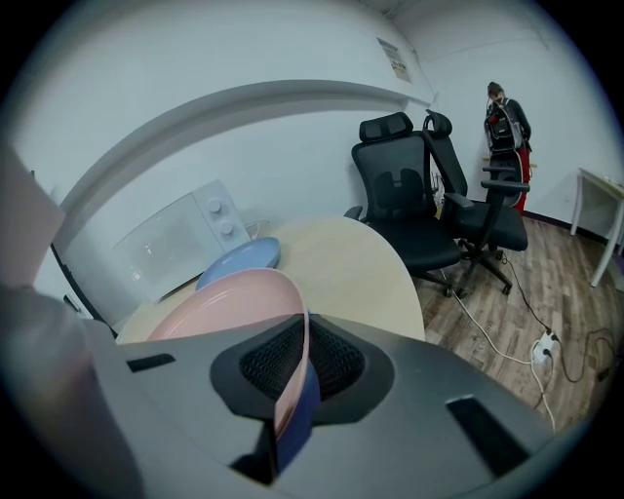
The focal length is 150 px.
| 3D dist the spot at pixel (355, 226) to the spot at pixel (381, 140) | 0.838 m |
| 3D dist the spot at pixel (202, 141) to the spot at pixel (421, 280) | 1.668 m |
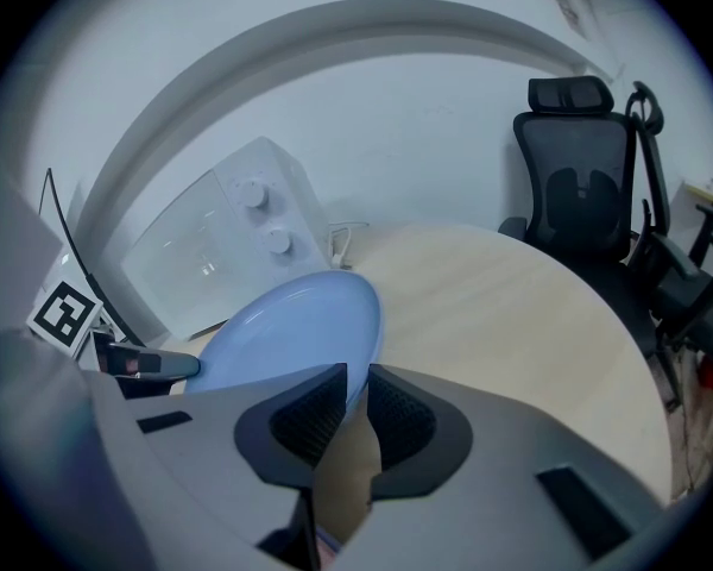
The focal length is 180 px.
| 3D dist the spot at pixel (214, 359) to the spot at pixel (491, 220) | 1.042 m |
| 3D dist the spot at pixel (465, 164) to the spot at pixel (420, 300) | 0.721 m |
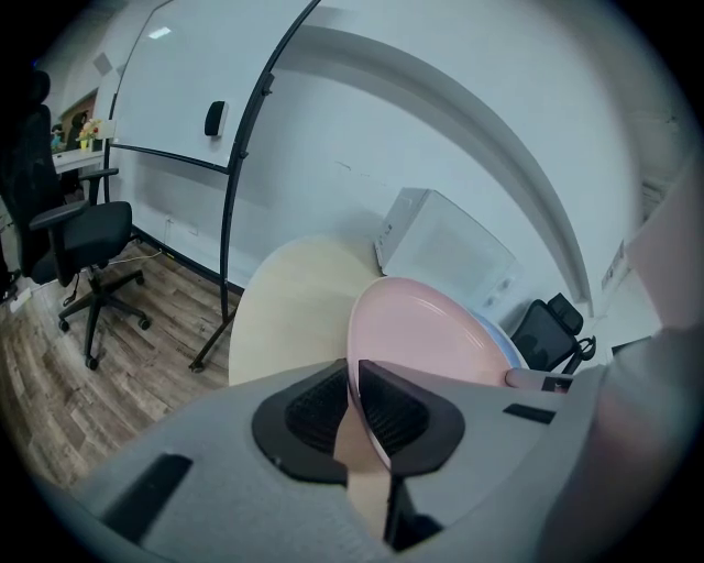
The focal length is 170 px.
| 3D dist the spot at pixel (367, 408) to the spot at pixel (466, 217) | 0.437 m |
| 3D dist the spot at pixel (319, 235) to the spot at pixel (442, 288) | 0.405 m |
